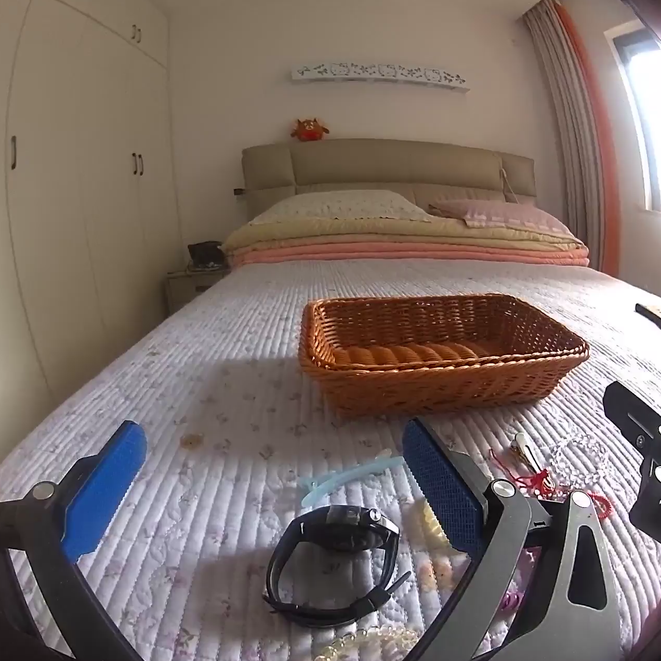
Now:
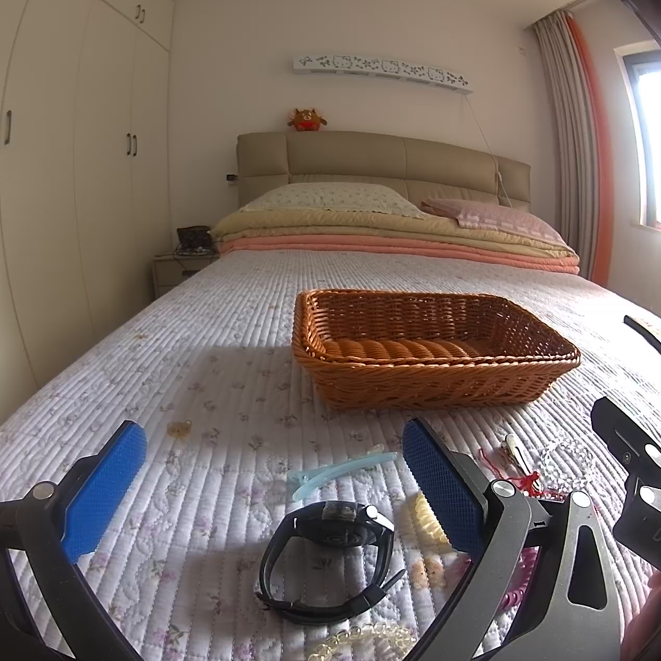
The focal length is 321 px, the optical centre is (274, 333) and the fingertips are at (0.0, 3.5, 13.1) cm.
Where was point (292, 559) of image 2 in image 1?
[301, 565]
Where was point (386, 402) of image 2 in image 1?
[395, 408]
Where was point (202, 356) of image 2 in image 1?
[214, 370]
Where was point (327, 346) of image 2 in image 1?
[336, 355]
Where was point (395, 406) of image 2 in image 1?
[405, 411]
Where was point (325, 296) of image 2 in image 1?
[332, 306]
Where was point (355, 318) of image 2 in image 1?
[363, 326]
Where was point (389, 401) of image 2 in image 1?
[398, 406]
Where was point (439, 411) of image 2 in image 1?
[449, 413]
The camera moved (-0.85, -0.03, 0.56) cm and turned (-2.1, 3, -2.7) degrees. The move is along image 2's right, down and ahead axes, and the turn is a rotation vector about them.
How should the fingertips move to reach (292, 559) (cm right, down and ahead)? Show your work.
Same point in image 1: (301, 565)
Lens distortion: large, but it mostly cancels out here
Without the rotation = (301, 565) rotated by (2.1, -3, 2.7) degrees = (273, 548)
Shift in x = 273 - 292 = -19 px
Pixels from centre = 273 - 274 = -1 px
Depth = (focal length * move right - pixels from centre * move ahead) / shift = (321 * (-0.85) - (-1) * 0.56) / (-19) = (-272.85 - (-0.56)) / (-19) = -272.29 / (-19) = 14.3 cm
Right of the camera ~ 1.0 cm
Down from the camera ~ 12.3 cm
From the fingertips = (right, down, depth) - fingertips = (1.0, 12.3, 14.3) - (0.0, 3.5, 13.1) = (1.0, 8.8, 1.2) cm
Would closing now pinch that exact spot? no
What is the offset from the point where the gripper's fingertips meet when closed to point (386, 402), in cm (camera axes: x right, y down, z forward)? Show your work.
Same point in image 1: (395, 408)
Lens distortion: too large to triangulate
Estimated depth ~ 24.9 cm
Right of the camera ~ 9.2 cm
Down from the camera ~ 5.7 cm
From the fingertips = (right, down, depth) - fingertips = (9.2, 5.7, 24.9) - (0.0, 3.5, 13.1) = (9.2, 2.2, 11.8) cm
Would closing now pinch that exact spot? no
